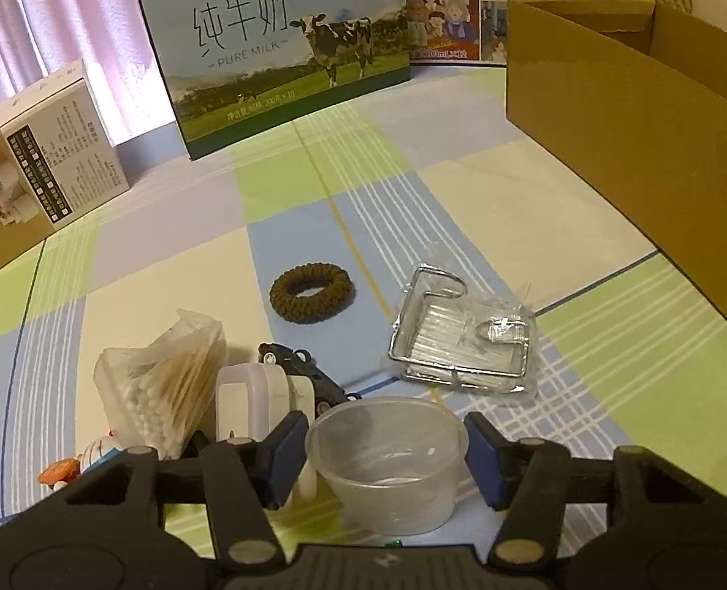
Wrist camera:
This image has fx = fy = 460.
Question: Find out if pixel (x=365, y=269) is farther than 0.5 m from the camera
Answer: No

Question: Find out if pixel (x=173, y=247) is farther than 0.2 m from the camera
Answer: Yes

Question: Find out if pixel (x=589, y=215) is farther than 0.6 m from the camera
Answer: No

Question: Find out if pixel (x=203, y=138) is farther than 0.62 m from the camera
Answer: No

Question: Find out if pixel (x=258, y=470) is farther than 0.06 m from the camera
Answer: Yes

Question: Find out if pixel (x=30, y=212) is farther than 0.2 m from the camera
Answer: Yes

